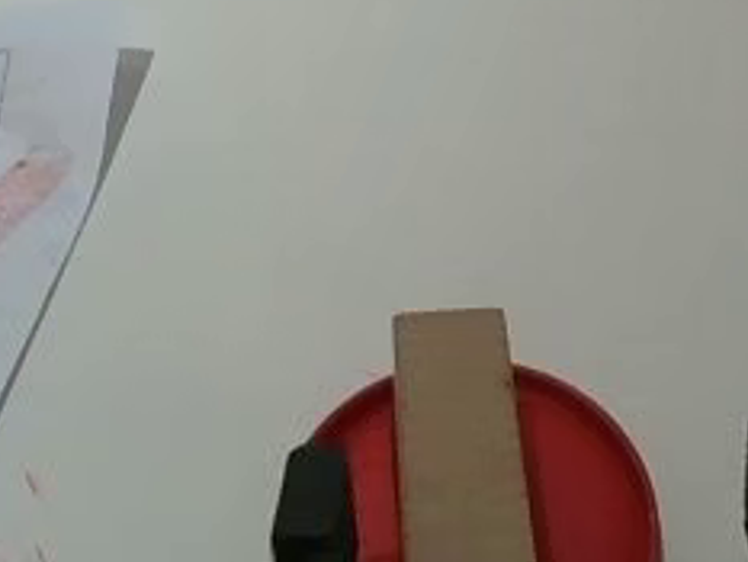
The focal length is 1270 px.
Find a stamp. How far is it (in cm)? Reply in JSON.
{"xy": [463, 480], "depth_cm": 19.9}
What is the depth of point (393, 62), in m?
0.308
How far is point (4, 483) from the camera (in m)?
0.234
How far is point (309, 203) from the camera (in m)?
0.279
